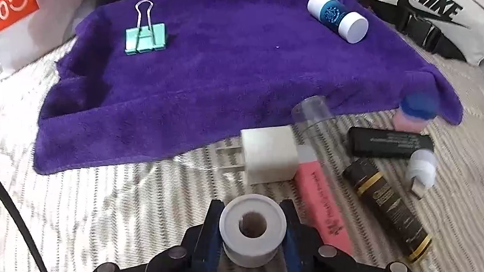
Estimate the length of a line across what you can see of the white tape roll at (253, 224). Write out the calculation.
True size ≈ 2.7 cm
Edge pixels: (222, 238), (286, 222)
Apparent size = √((286 - 222)² + (238 - 222)²) = 66 px
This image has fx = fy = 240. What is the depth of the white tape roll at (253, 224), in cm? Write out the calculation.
Distance = focal length × true size / apparent size = 240 × 2.7 / 66 = 9.8 cm
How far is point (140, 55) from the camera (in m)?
0.205
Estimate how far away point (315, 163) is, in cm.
13.8
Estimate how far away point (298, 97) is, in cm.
14.6
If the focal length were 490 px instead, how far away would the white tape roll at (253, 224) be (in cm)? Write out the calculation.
Distance = focal length × true size / apparent size = 490 × 2.7 / 66 = 20.0 cm
